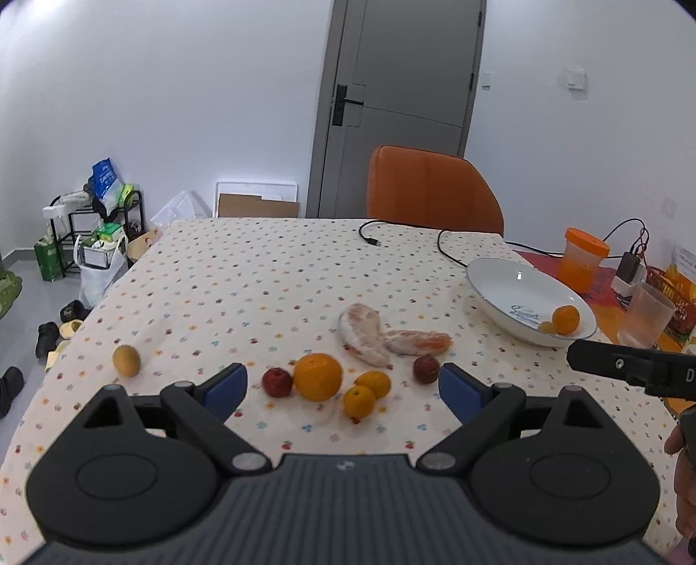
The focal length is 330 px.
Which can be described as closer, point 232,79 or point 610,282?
point 610,282

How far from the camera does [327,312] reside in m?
0.367

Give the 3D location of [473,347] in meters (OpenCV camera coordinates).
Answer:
(0.141, 0.064, 0.336)

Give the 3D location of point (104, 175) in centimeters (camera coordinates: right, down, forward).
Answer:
(-134.2, -63.8, 134.7)

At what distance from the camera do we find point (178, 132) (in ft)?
4.889

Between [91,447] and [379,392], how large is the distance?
22.4cm

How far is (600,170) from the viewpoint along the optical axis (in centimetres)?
82.8

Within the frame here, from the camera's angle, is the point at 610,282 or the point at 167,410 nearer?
the point at 167,410

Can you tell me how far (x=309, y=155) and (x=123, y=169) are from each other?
45.25 inches

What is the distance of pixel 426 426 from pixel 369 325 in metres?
0.125

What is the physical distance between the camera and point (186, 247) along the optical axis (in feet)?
1.520

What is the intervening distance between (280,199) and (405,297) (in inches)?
59.52

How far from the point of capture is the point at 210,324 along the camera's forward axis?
31.7cm

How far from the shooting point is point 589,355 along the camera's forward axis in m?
0.156

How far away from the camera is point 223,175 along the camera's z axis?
5.462 feet

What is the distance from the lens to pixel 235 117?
1.515m

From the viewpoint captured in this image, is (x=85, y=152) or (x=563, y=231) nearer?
(x=563, y=231)
